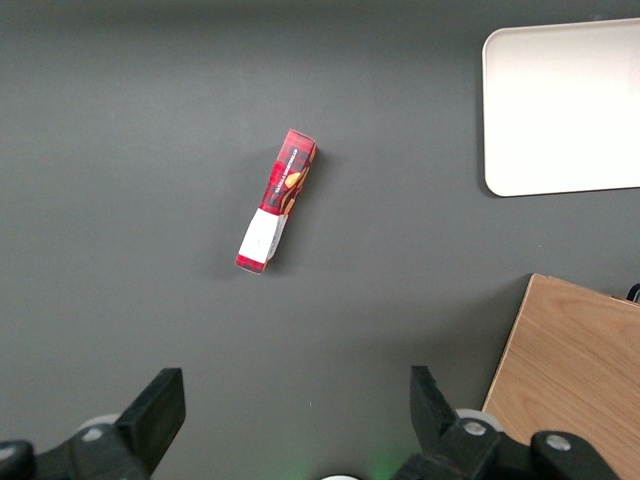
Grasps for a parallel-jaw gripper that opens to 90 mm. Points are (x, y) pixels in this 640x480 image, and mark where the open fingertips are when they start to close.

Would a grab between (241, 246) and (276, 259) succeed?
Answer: No

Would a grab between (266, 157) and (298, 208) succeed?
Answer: Yes

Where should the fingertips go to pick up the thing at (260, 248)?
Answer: [[257, 196], [291, 211]]

